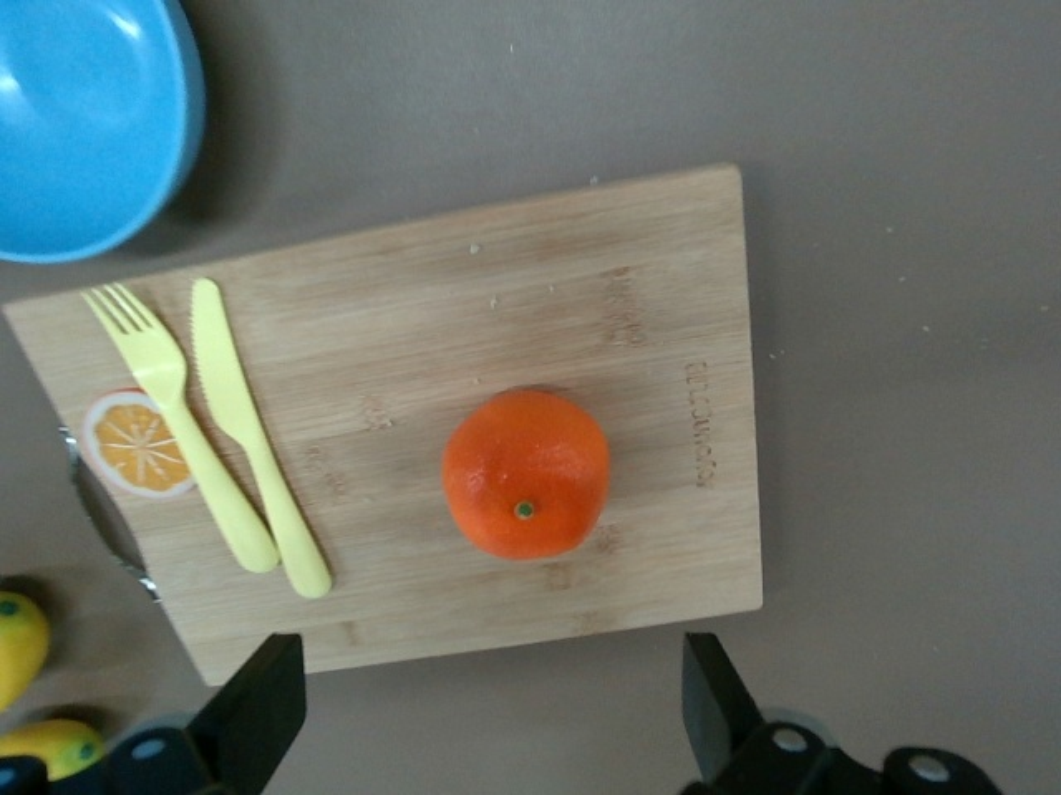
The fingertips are 167 mm off the tabletop.
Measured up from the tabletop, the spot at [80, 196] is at 23 mm.
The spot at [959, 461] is 0 mm above the tabletop.
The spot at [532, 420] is 49 mm above the tabletop.
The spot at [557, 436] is 55 mm above the tabletop.
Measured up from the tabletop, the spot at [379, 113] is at 0 mm.
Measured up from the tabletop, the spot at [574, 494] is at 65 mm.
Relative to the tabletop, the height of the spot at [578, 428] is 47 mm.
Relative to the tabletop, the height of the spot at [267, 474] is 16 mm.
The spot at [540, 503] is 68 mm above the tabletop.
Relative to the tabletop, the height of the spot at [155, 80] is 16 mm.
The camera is 294 mm above the tabletop.
